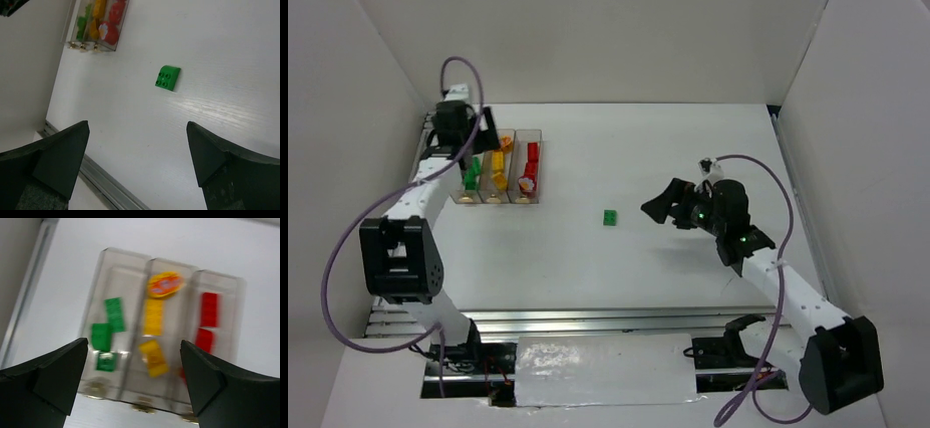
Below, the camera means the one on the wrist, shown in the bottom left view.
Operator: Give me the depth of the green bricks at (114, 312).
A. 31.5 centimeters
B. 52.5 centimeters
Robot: A
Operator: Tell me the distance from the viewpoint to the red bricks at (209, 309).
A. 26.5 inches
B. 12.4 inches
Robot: B
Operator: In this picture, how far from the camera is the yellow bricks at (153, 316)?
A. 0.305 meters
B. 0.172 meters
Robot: A
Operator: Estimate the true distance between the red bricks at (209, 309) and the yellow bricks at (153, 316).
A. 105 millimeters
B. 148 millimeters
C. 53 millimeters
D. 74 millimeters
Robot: A
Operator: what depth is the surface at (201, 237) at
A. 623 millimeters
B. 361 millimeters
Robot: B
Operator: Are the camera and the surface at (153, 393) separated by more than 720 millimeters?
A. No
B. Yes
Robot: A
